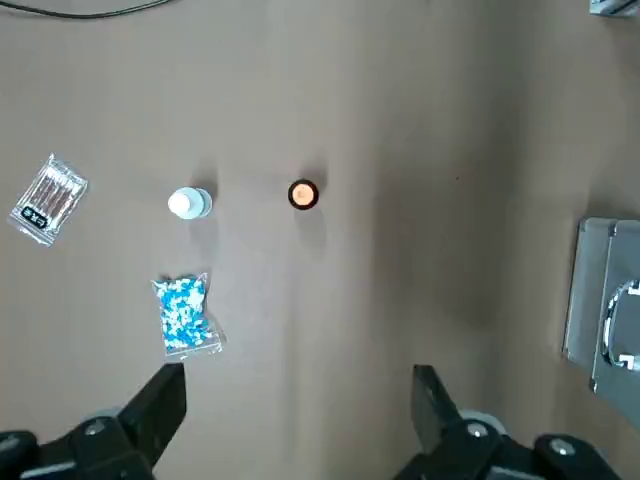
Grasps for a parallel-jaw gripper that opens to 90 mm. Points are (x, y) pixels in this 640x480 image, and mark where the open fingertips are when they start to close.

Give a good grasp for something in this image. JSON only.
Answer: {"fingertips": [[186, 181], [189, 224]]}

